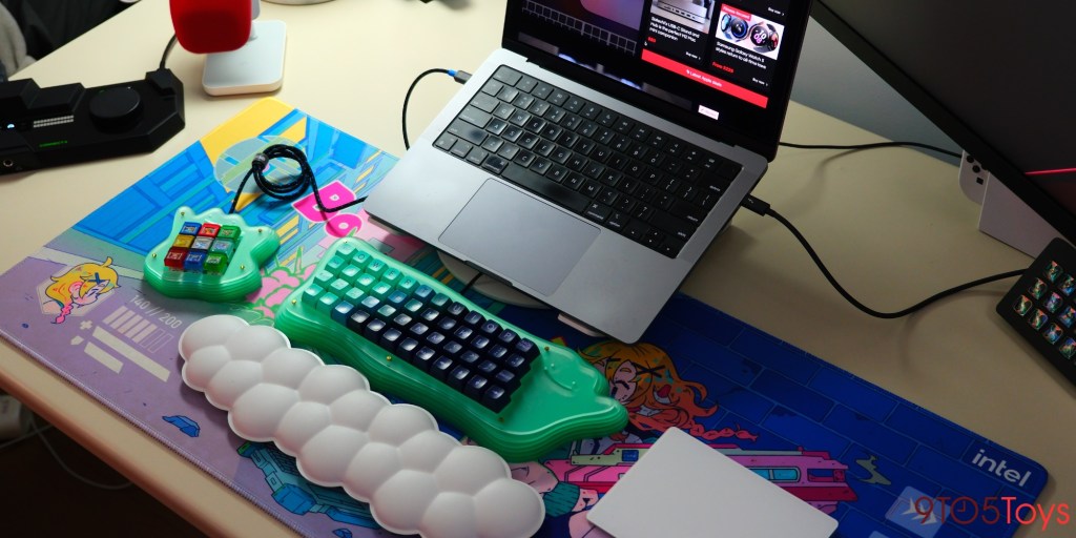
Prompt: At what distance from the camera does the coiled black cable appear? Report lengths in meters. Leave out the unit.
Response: 1.51

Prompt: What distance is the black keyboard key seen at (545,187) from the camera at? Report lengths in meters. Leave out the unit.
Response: 1.46

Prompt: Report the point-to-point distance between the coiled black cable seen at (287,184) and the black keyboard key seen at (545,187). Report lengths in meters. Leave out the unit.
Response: 0.27

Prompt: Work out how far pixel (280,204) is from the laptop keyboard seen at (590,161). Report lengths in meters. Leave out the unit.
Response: 0.31

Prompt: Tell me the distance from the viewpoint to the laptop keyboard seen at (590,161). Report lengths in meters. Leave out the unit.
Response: 1.46

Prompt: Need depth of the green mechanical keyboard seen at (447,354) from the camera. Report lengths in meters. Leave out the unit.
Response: 1.34

